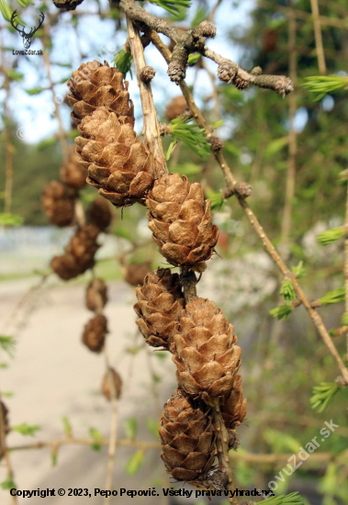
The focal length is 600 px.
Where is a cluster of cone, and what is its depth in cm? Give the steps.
Position in the image: (163, 289)
Edge pixels: (101, 65), (211, 469)
Apparent size = √((211 − 101)² + (469 − 65)²) = 419 px
Actual size ≈ 13.6 cm
Depth = focal length × actual size / apparent size = 600 × 13.6 / 419 = 19.5 cm
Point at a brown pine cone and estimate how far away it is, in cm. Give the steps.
Position in the image: (206, 351)
Edge pixels: (200, 298), (211, 397)
Apparent size = √((211 − 200)² + (397 − 298)²) = 100 px
Actual size ≈ 3.0 cm
Depth = focal length × actual size / apparent size = 600 × 3.0 / 100 = 18.0 cm
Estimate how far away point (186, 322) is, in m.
0.188
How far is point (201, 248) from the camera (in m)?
0.192
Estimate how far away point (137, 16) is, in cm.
20.4
